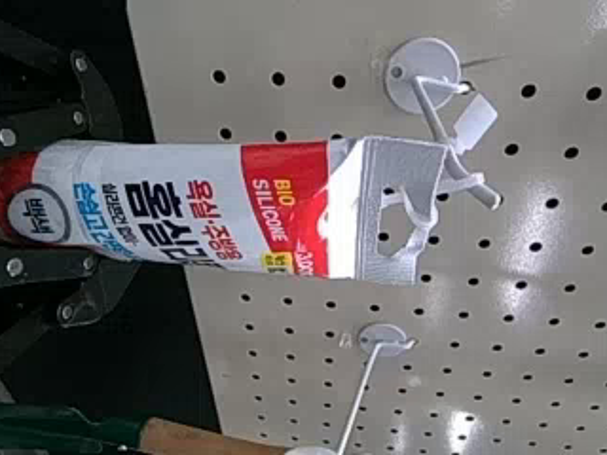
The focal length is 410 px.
1. What's the distance to the spot at pixel [124, 88] from the camera position? Say it as you would aloud.
Twenty-two centimetres.
2. Depth of the spot at pixel [418, 366] from the viewer? Say it as you would aloud.
Thirty centimetres.
3. Tell me the distance from the camera to the spot at pixel [264, 228]. Say it as you would aloud.
Nine centimetres.
4. If I'm looking through this camera, how far away is the tube at [205, 203]? Say it as you would aloud.
Nine centimetres.
5. Which is nearer to the camera, would you say: the spot at pixel [401, 355] or the spot at pixel [71, 431]?
The spot at pixel [71, 431].
6. Which one is more distant from the lens: the spot at pixel [99, 395] or the hook at [431, 114]?
The spot at pixel [99, 395].
